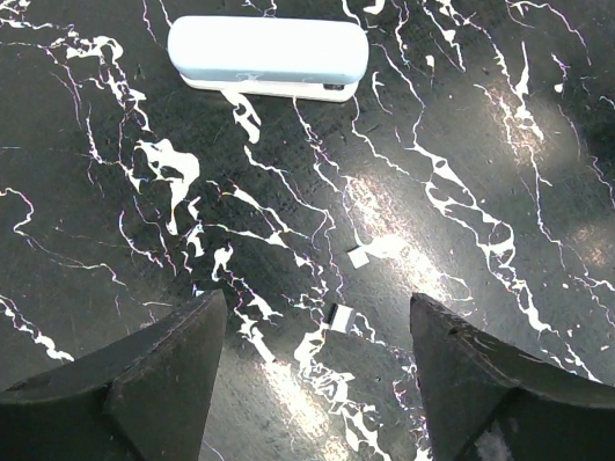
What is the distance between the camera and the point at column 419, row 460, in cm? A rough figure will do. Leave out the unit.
29

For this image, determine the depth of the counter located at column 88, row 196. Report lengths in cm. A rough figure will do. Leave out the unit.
27

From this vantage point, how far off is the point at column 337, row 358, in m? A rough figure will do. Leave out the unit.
0.29

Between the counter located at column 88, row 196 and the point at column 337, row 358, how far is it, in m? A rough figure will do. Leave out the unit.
0.18

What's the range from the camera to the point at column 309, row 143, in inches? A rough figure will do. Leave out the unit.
11

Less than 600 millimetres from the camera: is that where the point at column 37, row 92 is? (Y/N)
Y

